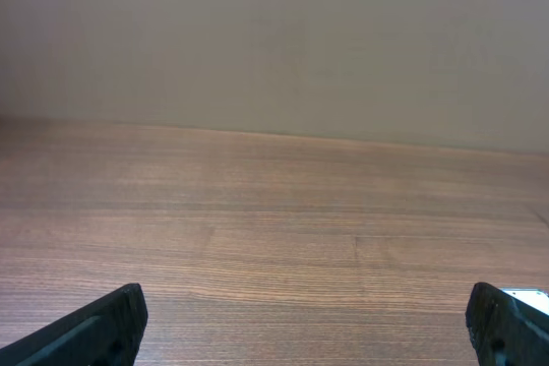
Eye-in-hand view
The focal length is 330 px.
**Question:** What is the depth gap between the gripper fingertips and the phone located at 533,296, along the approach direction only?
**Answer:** 7.0 in.

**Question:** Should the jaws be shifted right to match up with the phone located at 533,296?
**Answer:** Yes.

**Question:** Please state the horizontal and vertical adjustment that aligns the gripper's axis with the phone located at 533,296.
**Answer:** 9.0 in to the right, 7.0 in down.

